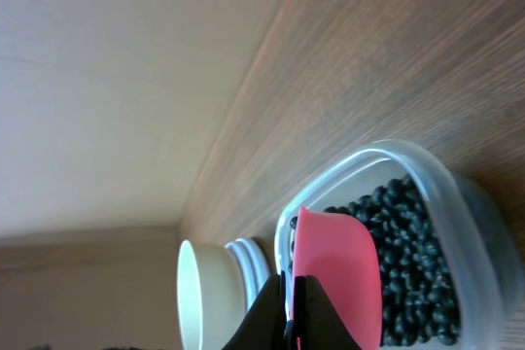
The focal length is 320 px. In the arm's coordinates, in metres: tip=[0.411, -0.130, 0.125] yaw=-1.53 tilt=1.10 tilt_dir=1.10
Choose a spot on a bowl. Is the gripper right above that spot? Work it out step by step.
Bowl: at (482, 257)
Where the gripper would land: (507, 247)
Error right in the image ≈ 0.017 m, ignoring height (the point only appears left of the landing spot because of the viewpoint)
Error up in the image ≈ 0.004 m
Image right, in the arm's axes = (cos(yaw), sin(yaw)) = (cos(-1.53), sin(-1.53)) = (0.041, -0.999)
Image up, in the arm's axes = (-sin(yaw), cos(yaw)) = (0.999, 0.041)
Move = error right * image right + error up * image up = 0.017 * (0.041, -0.999) + 0.004 * (0.999, 0.041) = (0.005, -0.017) m
New position = tip + move = (0.411, -0.130) + (0.005, -0.017) = (0.416, -0.147) m
Distance to move = sqrt(0.005^2 + (-0.017)^2) = 0.018 m
Lined up (within 0.02 m)? 0.018 < 0.02, so yes
